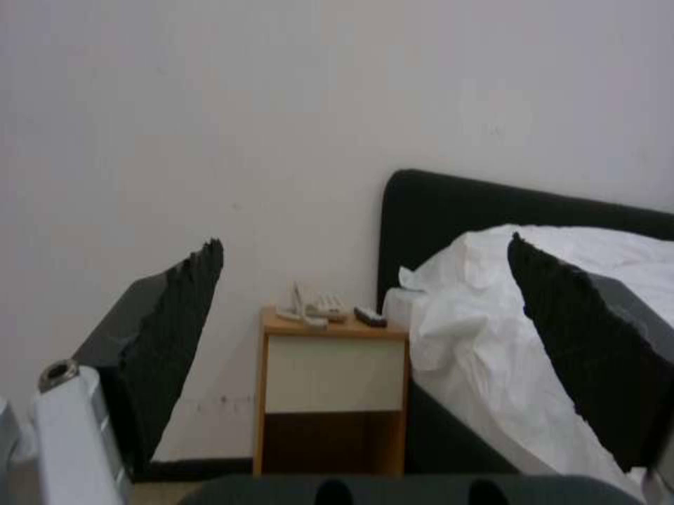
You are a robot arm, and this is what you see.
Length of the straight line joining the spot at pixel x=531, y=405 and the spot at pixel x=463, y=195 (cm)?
about 86.7 centimetres

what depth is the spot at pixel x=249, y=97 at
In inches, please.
about 44.7 inches

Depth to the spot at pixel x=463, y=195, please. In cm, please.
about 130.0 centimetres

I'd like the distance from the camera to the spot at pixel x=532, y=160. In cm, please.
about 141.7 centimetres

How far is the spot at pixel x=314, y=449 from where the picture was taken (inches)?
about 43.9 inches

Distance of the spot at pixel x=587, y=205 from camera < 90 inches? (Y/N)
Y

